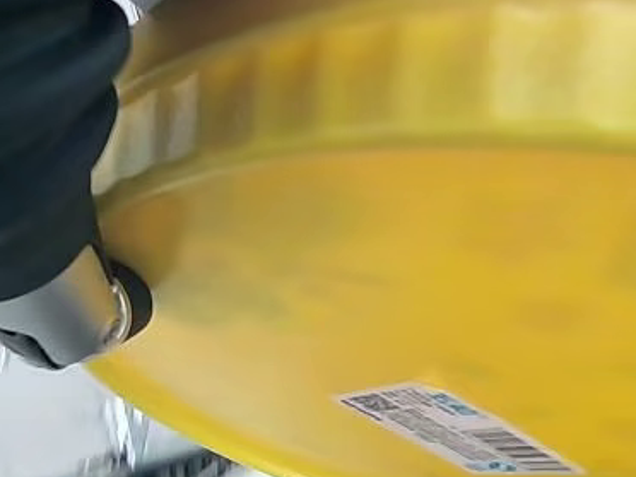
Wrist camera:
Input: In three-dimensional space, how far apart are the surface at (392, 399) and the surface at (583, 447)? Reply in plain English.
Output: About 5.0 cm, straight-line.
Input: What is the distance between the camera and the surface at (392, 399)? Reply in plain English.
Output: It's 14.6 cm away.
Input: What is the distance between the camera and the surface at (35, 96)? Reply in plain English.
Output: Estimated at 5.2 cm.
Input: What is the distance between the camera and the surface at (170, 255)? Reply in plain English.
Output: Maybe 10.5 cm.
